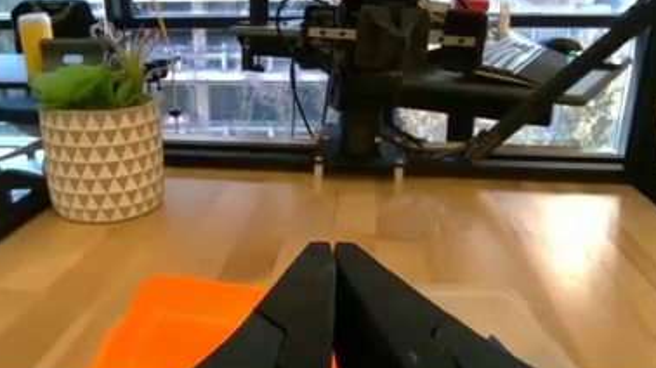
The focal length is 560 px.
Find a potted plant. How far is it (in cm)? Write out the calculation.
Position in the image: (98, 113)
Endpoints: (93, 65), (107, 221)
Span in the image = √((107 − 93)² + (221 − 65)²) = 157 px
True span ≈ 17.1 cm
Depth = focal length × true span / span in the image = 560 × 17.1 / 157 = 61.0 cm
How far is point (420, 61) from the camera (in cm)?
57.2
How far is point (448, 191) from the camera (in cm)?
71.2
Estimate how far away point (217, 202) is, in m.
0.688
